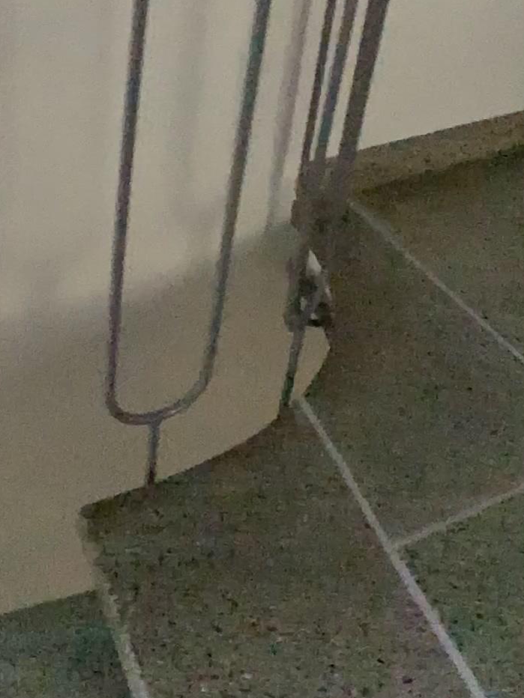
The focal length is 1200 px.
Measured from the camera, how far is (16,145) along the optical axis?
1699mm

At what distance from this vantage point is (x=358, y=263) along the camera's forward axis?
202 cm

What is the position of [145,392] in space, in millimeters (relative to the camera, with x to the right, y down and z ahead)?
(-214, 80, 2217)

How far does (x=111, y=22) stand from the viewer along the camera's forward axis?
167 cm

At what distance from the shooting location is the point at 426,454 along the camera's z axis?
1700 millimetres

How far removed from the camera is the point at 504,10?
212cm

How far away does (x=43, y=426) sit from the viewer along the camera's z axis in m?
2.14

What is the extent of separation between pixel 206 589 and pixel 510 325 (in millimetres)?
729

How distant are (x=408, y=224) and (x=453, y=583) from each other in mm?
766

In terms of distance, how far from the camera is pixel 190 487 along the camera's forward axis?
5.24ft

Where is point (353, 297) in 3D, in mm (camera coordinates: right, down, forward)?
(149, -85, 1967)

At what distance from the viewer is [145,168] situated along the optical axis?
191cm

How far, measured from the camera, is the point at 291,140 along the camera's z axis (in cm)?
199

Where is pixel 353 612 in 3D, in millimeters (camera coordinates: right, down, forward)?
(108, 311, 1479)
